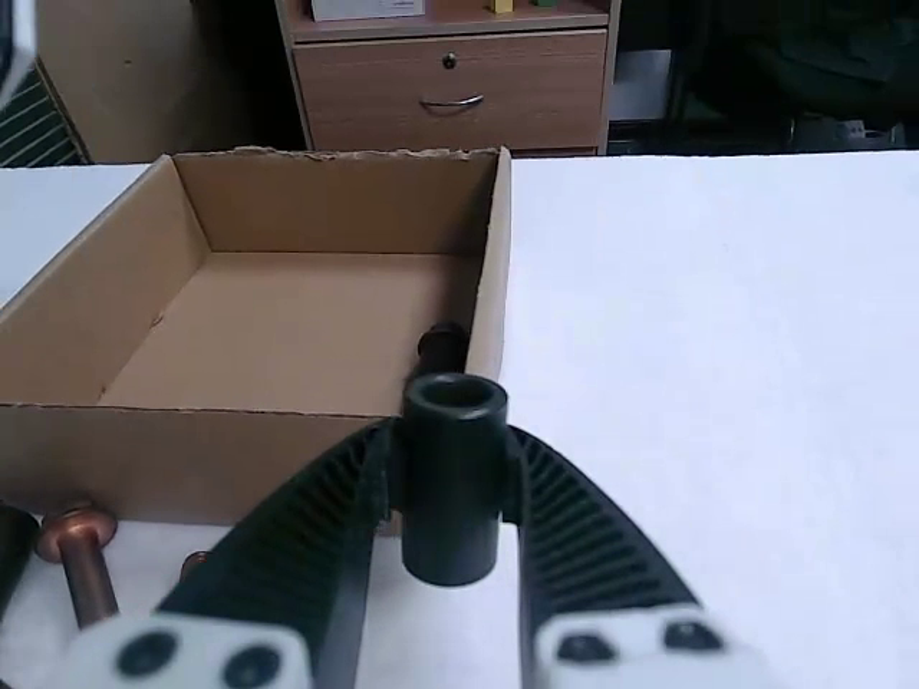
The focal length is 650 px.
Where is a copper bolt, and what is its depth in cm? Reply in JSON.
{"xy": [75, 534], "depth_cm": 18.2}
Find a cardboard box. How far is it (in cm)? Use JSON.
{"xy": [231, 322], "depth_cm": 26.2}
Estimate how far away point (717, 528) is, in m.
0.18
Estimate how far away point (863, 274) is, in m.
0.26
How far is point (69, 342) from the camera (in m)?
0.22
